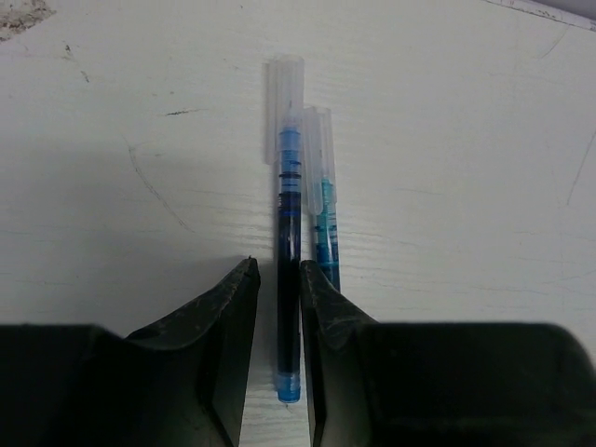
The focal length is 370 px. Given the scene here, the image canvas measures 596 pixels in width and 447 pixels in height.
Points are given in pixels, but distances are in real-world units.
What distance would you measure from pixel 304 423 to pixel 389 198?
10.5cm

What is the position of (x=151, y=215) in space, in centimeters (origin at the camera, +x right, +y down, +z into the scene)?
(-5.5, -0.4, 14.3)

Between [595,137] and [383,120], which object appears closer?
[383,120]

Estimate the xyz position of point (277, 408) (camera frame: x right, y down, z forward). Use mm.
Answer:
(-5, 76, 153)

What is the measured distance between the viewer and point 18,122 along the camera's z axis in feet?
0.435

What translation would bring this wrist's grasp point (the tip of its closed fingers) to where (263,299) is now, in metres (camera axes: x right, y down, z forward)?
(-0.006, 0.013, 0.003)

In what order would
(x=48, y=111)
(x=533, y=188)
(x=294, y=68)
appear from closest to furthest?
1. (x=48, y=111)
2. (x=294, y=68)
3. (x=533, y=188)

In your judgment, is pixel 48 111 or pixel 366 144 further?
pixel 366 144

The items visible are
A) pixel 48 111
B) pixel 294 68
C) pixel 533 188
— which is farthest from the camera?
pixel 533 188

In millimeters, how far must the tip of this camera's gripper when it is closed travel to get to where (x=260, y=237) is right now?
15

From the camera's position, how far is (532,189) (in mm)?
187

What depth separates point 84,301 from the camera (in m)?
0.137

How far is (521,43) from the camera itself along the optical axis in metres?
0.187

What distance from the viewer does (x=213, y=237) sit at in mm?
148

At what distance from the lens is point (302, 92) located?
0.158 m

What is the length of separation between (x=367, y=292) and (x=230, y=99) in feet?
0.336

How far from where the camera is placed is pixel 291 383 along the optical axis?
0.489 ft

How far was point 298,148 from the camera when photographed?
0.154 metres

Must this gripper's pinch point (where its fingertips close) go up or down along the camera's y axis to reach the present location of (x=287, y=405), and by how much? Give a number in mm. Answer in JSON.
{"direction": "down", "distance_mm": 59}

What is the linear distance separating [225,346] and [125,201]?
7.9cm

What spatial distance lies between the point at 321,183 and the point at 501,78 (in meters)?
0.114

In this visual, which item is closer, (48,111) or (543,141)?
(48,111)

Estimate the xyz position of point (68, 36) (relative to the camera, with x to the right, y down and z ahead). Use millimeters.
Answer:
(-84, -72, 137)

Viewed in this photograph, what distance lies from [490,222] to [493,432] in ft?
0.570

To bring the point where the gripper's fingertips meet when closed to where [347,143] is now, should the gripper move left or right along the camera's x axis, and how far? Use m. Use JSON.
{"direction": "right", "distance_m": 0.031}

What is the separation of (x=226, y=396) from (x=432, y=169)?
0.445 ft

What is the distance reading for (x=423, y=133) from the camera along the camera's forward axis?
172 millimetres
